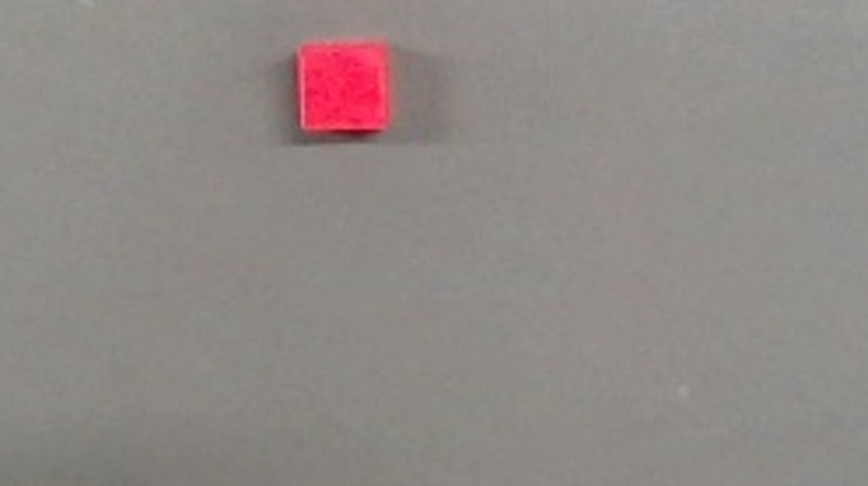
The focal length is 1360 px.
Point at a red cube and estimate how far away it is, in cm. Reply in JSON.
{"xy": [341, 71], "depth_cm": 57.9}
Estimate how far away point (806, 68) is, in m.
0.589
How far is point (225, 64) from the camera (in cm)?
60.0
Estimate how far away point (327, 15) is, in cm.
59.4
